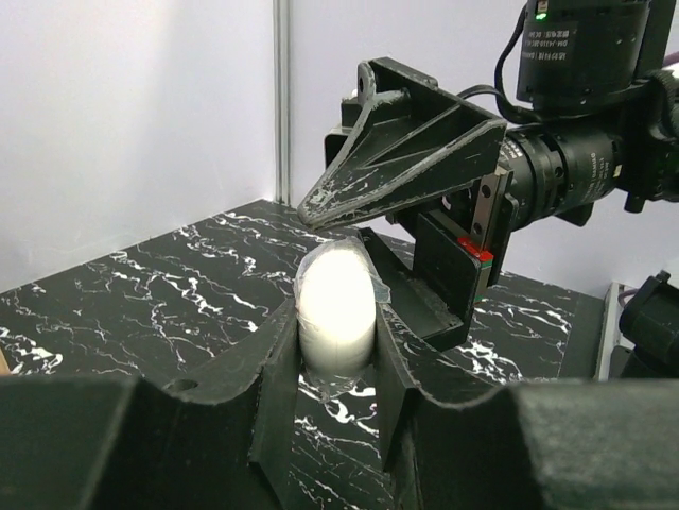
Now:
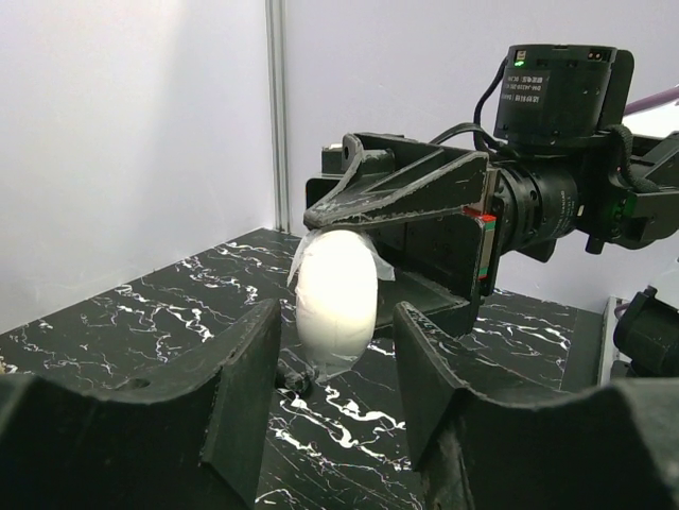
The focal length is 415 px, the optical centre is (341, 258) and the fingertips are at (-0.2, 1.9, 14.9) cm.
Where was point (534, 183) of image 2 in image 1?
[558, 148]
